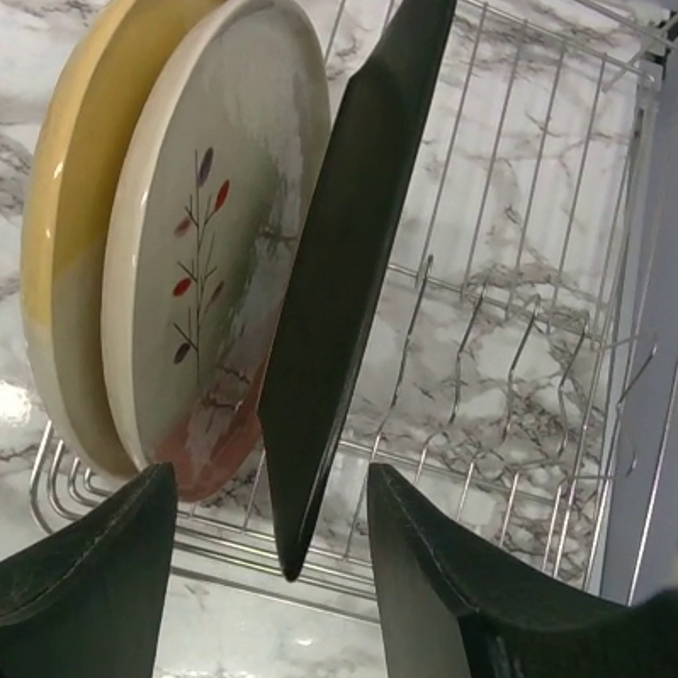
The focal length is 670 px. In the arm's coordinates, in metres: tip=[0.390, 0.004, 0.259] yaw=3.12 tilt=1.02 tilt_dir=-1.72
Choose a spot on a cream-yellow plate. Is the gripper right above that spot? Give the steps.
Cream-yellow plate: pixel (109, 75)
Where the gripper would land: (212, 484)
Offset right in the image ≈ -0.041 m
Offset up in the image ≈ 0.118 m
Image right, in the arm's axes = (cos(yaw), sin(yaw)) = (cos(3.12), sin(3.12)) = (-1.000, 0.022)
Image up, in the arm's axes = (-sin(yaw), cos(yaw)) = (-0.022, -1.000)
Move = offset right × image right + offset up × image up = -0.041 × (-1.000, 0.022) + 0.118 × (-0.022, -1.000) = (0.038, -0.119) m
New position = tip + move = (0.390, 0.004) + (0.038, -0.119) = (0.428, -0.115) m
Length of the move = √(0.038² + (-0.119)²) = 0.125 m
Lined up (within 0.02 m)? 0.125 ≥ 0.02, so no
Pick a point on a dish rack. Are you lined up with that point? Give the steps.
Dish rack: pixel (548, 104)
Where the gripper would land: (212, 484)
Offset right in the image ≈ 0.236 m
Offset up in the image ≈ 0.259 m
Image right, in the arm's axes = (cos(yaw), sin(yaw)) = (cos(3.12), sin(3.12)) = (-1.000, 0.022)
Image up, in the arm's axes = (-sin(yaw), cos(yaw)) = (-0.022, -1.000)
Move = offset right × image right + offset up × image up = 0.236 × (-1.000, 0.022) + 0.259 × (-0.022, -1.000) = (-0.242, -0.254) m
New position = tip + move = (0.390, 0.004) + (-0.242, -0.254) = (0.148, -0.250) m
Length of the move = √((-0.242)² + (-0.254)²) = 0.351 m
Lined up (within 0.02 m)? 0.351 ≥ 0.02, so no
